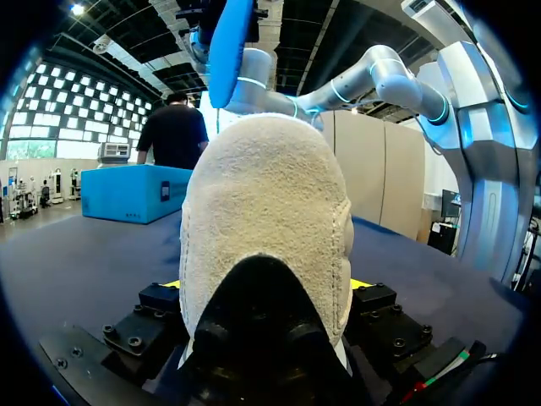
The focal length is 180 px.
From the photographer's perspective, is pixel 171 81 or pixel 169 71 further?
pixel 171 81

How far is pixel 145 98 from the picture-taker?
466.7 centimetres

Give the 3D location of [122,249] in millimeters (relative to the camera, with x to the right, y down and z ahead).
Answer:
(-227, 66, 202)

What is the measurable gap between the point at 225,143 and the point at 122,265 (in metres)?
0.22

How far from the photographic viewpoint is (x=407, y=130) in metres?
1.93

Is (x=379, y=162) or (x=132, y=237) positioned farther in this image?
(x=379, y=162)

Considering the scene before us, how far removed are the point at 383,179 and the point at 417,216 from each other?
0.94m

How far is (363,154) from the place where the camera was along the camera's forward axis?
2052 mm

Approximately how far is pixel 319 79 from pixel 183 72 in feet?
13.84

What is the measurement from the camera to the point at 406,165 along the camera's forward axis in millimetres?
2028

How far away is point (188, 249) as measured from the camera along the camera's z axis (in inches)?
2.37

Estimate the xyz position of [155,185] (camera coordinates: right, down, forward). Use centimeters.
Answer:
(-28.6, -5.4, 38.2)

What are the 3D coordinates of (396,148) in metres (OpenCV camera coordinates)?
(1.835, -0.845, 2.007)

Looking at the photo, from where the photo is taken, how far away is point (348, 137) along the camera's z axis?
2028 millimetres

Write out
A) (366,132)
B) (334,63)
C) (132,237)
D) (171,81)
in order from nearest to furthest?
(132,237) → (366,132) → (334,63) → (171,81)

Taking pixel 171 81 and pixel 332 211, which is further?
pixel 171 81

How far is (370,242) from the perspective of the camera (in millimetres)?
319

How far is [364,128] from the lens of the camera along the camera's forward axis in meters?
2.00

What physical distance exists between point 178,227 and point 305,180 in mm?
365

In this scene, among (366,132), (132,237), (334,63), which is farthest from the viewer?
(334,63)

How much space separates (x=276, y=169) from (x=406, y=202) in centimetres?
290.1

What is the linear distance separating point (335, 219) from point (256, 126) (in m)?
0.04

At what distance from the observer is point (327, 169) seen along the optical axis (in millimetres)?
65
